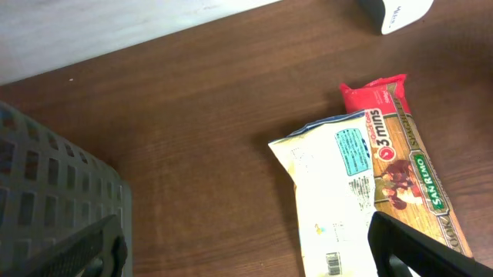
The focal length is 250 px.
sideways offset of the barcode located at (333, 258) from fingertips: Right 10.6 centimeters
the barcode located at (333, 258) vertical alignment error from the tool axis, hand camera: Down 19.2 centimeters
the barcode located at (333, 258) forward offset from the gripper tips along the gripper's axis: 13.9 centimeters
